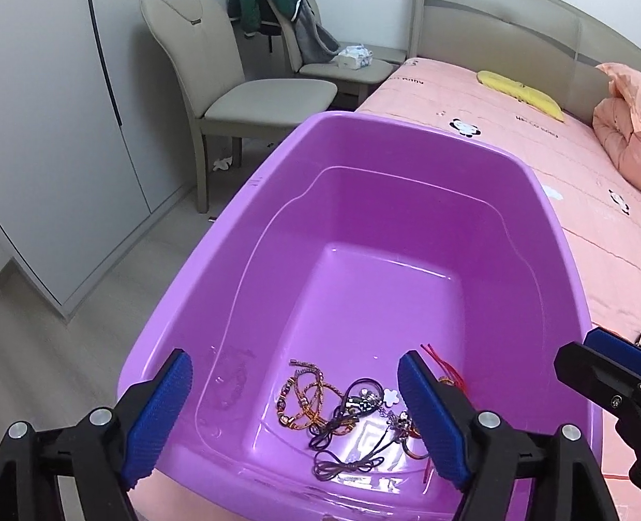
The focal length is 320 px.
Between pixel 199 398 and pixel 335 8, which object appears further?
pixel 335 8

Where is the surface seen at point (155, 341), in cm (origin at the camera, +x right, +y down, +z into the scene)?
(-7.7, 3.8, 13.2)

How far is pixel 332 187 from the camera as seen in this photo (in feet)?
1.218

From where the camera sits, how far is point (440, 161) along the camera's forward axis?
1.059 ft

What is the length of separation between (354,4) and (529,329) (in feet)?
6.751

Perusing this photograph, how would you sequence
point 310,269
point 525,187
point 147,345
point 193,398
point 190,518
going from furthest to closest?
1. point 310,269
2. point 525,187
3. point 190,518
4. point 193,398
5. point 147,345

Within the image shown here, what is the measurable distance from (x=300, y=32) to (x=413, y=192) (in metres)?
1.161

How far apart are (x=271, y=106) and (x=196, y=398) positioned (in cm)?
90.0

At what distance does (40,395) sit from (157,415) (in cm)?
110.6

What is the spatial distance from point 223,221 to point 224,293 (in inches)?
1.79

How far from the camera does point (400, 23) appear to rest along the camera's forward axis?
145.8 centimetres

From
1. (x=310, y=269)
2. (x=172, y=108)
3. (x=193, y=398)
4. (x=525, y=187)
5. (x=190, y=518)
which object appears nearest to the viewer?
(x=193, y=398)

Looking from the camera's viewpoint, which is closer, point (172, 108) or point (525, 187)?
point (525, 187)

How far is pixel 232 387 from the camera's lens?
220 millimetres

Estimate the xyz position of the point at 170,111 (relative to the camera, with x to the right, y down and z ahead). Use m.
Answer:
(-0.545, -0.560, 0.988)

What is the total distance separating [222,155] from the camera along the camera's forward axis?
135.3 centimetres

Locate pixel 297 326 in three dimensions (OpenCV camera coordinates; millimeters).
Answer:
(-25, 73, 346)

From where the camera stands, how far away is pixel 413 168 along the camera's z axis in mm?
339

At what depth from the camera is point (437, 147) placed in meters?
0.315

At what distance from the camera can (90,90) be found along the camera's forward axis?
2.142 feet

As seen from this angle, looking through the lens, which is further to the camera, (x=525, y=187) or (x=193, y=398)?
(x=525, y=187)

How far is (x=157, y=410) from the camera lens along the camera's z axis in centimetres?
7.3

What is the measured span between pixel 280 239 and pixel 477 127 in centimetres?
82.0
